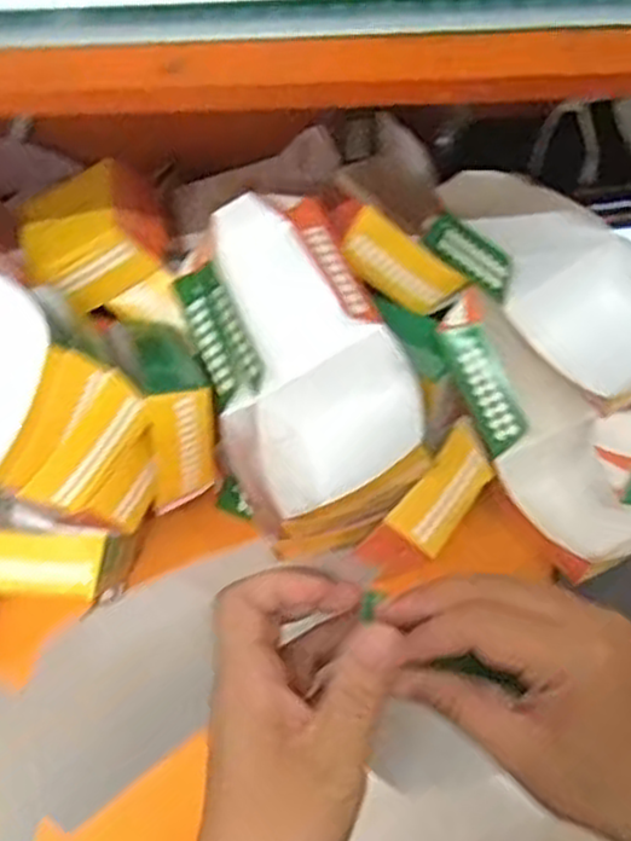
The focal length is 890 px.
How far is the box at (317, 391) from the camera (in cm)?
63.8
